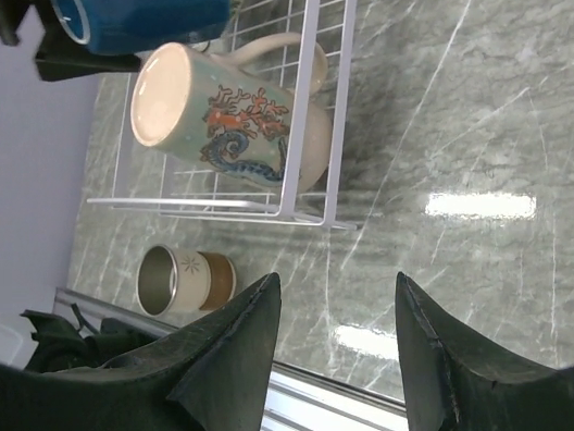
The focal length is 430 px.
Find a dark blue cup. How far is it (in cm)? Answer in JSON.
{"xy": [116, 13], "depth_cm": 29.7}
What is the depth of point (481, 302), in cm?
33.6
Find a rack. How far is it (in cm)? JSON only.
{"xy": [312, 4], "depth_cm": 33.6}
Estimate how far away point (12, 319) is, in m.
0.464
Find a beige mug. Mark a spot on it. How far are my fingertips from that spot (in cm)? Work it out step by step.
Where the fingertips would meet: at (335, 284), depth ≈ 14.9 cm
Beige mug: at (179, 280), depth ≈ 43.6 cm
Ahead = object depth - fingertip depth = 43.6 - 14.9 = 28.7 cm
Right of the fingertips ≈ -17.0 cm
Down from the fingertips ≈ 3.2 cm
Distance = √(ahead² + right² + down²) = √(28.7² + (-17.0)² + 3.2²) = 33.5 cm
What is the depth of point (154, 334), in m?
0.576
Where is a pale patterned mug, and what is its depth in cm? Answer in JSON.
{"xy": [203, 111], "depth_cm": 28.4}
